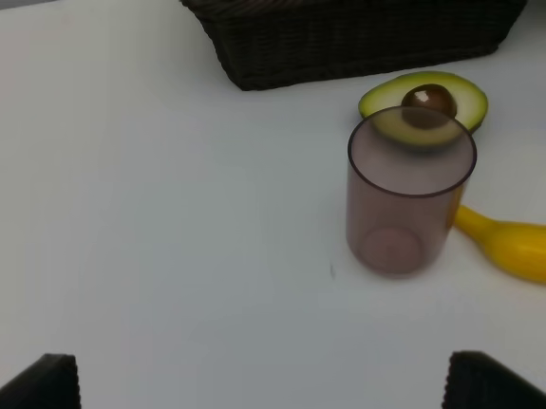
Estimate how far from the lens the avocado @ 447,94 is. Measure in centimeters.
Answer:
That's 41.3cm.
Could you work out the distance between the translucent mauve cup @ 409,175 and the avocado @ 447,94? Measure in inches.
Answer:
I get 4.1in.
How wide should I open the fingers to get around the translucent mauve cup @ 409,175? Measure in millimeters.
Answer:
roughly 61mm
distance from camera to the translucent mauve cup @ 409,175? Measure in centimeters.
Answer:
Close to 34.5cm.
